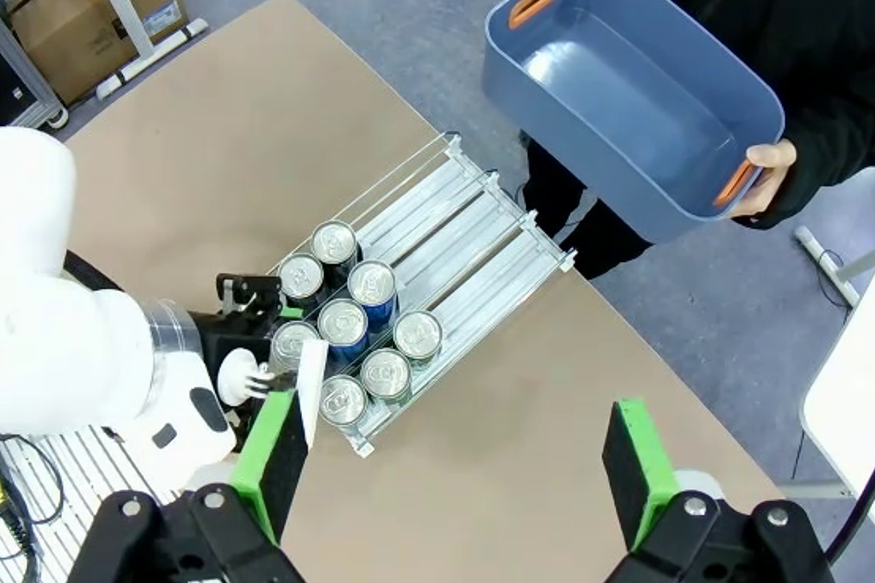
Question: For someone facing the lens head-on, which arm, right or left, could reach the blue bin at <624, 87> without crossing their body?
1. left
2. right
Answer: 1. left

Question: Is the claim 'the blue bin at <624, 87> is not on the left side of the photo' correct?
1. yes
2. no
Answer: 1. yes

